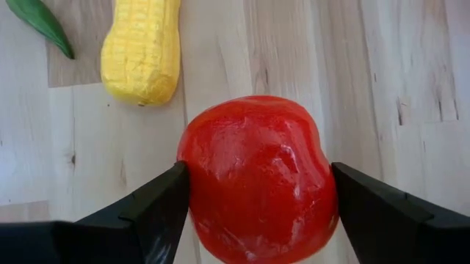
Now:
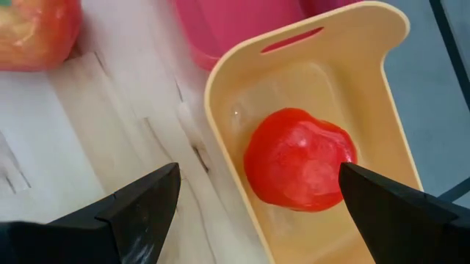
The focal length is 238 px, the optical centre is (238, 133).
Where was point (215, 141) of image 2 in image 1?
out of view
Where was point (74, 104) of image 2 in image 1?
out of view
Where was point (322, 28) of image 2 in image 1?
out of view
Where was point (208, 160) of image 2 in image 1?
out of view
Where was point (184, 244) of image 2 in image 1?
out of view
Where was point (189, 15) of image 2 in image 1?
out of view
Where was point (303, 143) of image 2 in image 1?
out of view
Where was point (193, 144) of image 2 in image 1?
out of view
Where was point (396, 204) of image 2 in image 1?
on the gripper
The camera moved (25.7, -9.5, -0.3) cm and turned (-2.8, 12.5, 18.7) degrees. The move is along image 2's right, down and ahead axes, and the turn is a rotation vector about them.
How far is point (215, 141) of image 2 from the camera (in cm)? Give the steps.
Same point in image 1: out of view, so can't triangulate
Estimated depth ≈ 20.5 cm
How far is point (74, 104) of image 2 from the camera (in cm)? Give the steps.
Same point in image 1: out of view, so can't triangulate
Estimated depth ≈ 18.2 cm
